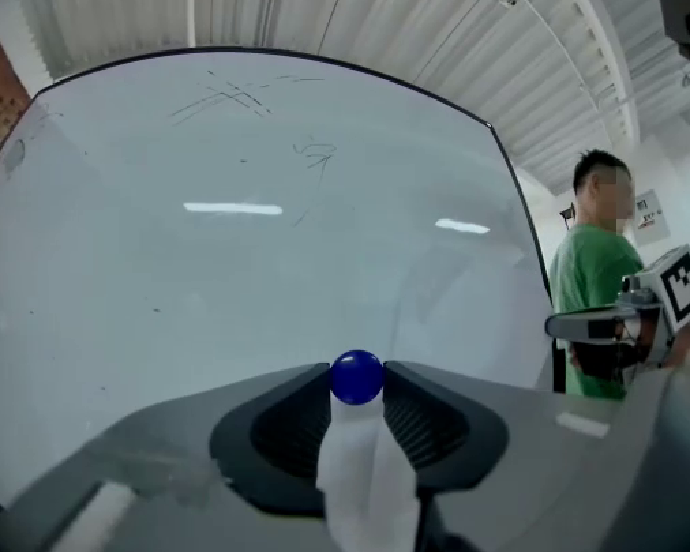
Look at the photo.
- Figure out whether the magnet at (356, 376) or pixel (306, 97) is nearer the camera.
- The magnet at (356, 376), it seems.
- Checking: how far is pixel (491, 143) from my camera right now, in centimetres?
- About 35.3 cm from the camera.
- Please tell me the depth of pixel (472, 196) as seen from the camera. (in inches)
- That's 11.1 in.
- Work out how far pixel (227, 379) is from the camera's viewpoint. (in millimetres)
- I'd estimate 152 mm.
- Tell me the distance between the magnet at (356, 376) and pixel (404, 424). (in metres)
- I get 0.034 m.
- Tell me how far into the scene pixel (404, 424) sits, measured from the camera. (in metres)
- 0.089 m from the camera.
